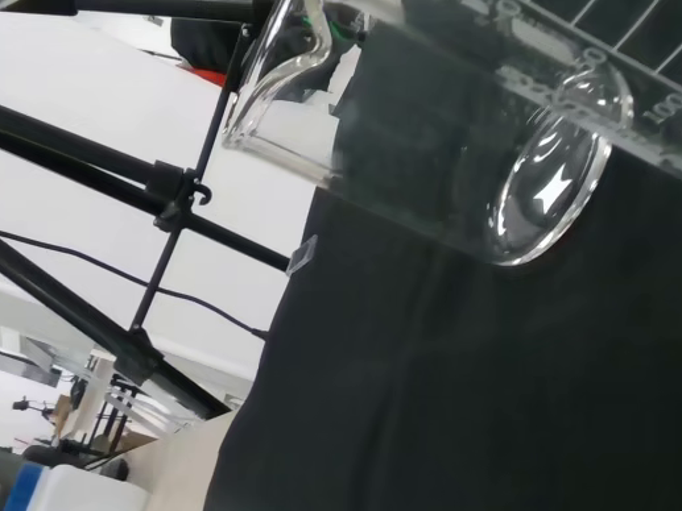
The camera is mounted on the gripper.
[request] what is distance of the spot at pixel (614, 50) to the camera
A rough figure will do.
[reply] about 14 centimeters
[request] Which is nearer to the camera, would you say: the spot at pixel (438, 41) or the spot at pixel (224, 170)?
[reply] the spot at pixel (438, 41)
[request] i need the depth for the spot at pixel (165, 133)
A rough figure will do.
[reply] about 215 centimeters
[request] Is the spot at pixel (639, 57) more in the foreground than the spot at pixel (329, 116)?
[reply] yep
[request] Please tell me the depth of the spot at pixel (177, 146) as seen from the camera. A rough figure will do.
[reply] about 214 centimeters
